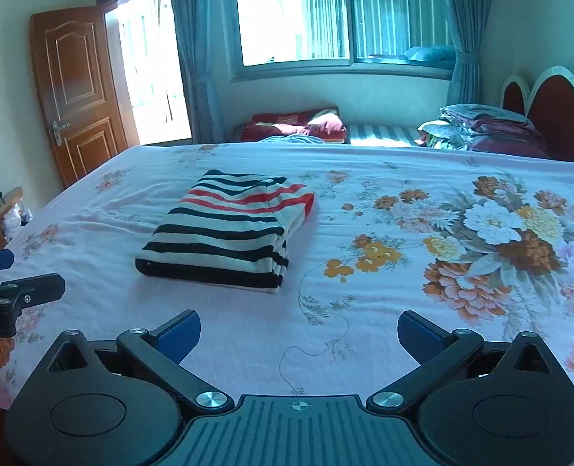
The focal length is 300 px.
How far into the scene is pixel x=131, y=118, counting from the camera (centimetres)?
248.4
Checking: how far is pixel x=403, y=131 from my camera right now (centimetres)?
180.7
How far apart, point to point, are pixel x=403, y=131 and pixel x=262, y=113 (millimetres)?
1015
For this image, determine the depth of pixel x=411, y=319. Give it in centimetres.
11.5
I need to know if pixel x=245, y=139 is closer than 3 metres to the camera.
yes
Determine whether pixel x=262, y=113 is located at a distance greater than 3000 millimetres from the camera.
no
